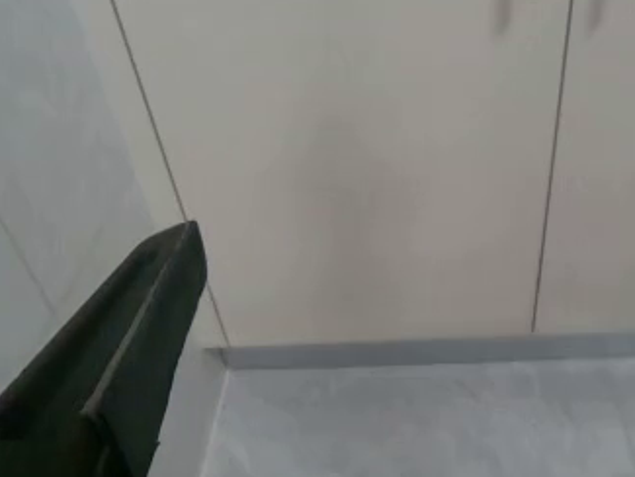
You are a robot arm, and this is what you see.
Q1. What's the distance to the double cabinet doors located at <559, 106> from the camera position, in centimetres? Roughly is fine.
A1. ~58 centimetres

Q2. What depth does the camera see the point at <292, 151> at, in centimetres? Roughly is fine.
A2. ~64 centimetres

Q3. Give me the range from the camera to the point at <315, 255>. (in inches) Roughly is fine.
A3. ~28 inches

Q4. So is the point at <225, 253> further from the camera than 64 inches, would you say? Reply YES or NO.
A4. NO

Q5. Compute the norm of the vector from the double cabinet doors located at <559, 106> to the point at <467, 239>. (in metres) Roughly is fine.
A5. ~0.17 metres

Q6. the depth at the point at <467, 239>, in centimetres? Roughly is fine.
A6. ~68 centimetres

